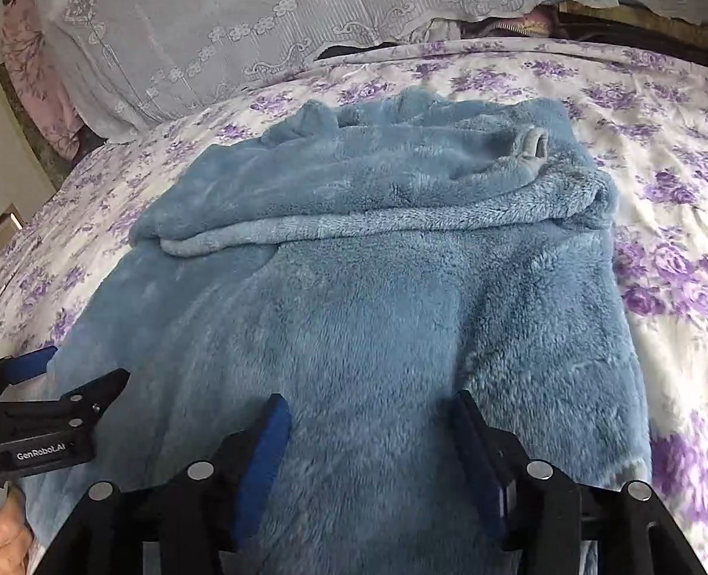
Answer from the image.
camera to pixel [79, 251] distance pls Approx. 34.3 centimeters
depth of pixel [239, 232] Approx. 21.5 centimeters
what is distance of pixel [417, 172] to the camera Approx. 17.8 centimeters
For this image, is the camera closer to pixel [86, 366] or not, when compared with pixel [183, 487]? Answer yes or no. No
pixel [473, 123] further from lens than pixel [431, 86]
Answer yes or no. No
